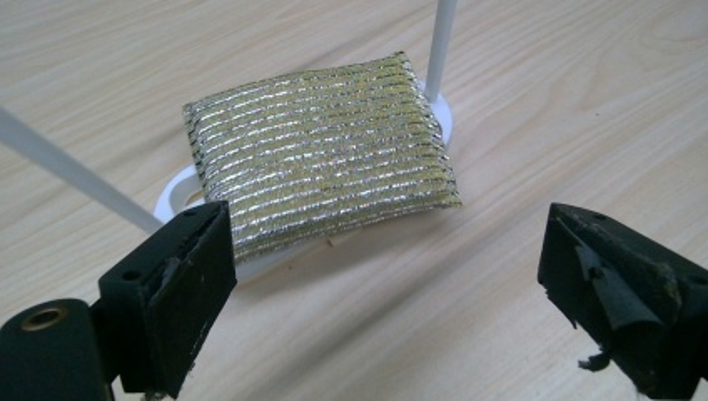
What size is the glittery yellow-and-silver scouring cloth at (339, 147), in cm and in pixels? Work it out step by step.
Physical size ≈ 12.2 cm
Endpoints: (202, 183), (436, 122)
Apparent size = √((436 - 202)² + (183 - 122)²) = 242 px
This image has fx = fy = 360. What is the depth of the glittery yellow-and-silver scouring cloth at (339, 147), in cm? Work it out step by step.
Depth = focal length × physical size / apparent size = 360 × 12.2 / 242 = 18.1 cm
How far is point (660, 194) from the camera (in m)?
0.199
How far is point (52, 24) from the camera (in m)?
0.288
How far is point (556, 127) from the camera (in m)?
0.221
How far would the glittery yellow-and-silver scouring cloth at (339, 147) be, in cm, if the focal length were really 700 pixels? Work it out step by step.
Depth = focal length × physical size / apparent size = 700 × 12.2 / 242 = 35.3 cm
